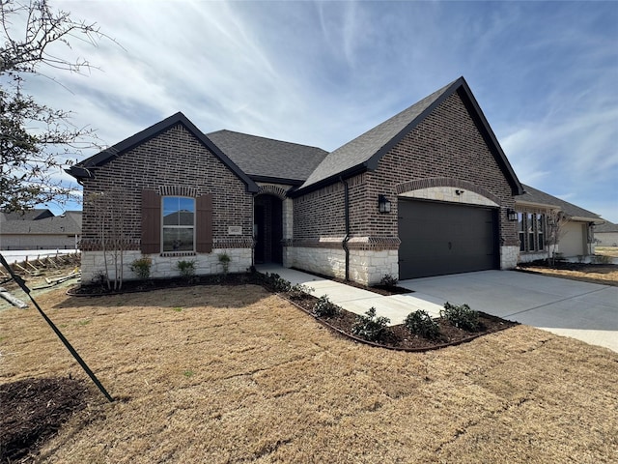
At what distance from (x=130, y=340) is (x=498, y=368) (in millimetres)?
4891

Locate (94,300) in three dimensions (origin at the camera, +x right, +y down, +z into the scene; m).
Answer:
(-5.08, 1.61, 6.12)

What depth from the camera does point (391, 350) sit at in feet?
11.4

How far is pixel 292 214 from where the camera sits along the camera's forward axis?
12180 millimetres

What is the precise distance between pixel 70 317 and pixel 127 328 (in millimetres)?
1542

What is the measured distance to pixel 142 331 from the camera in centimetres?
417

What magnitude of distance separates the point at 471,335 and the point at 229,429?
3663 millimetres

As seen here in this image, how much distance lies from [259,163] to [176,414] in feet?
36.9

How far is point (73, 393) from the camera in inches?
98.1

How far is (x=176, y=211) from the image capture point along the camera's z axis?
8.72 metres

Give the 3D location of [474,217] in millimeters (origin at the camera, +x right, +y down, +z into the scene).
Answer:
(6571, -556, 10273)

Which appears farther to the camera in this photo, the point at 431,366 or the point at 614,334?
the point at 614,334

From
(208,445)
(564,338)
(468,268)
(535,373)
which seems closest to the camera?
(208,445)

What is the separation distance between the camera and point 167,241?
859cm

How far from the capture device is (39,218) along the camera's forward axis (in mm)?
38844

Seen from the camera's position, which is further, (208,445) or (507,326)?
(507,326)

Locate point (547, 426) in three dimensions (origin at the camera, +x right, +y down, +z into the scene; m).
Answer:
(1.97, 1.60, 2.13)

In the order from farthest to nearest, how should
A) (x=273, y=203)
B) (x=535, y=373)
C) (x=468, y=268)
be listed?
1. (x=273, y=203)
2. (x=468, y=268)
3. (x=535, y=373)

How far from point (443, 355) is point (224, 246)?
7624mm

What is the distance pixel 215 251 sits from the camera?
9.09m

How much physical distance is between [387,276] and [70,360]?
6857 mm

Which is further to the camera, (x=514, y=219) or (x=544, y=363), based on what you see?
(x=514, y=219)

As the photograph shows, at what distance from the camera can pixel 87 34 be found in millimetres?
2221
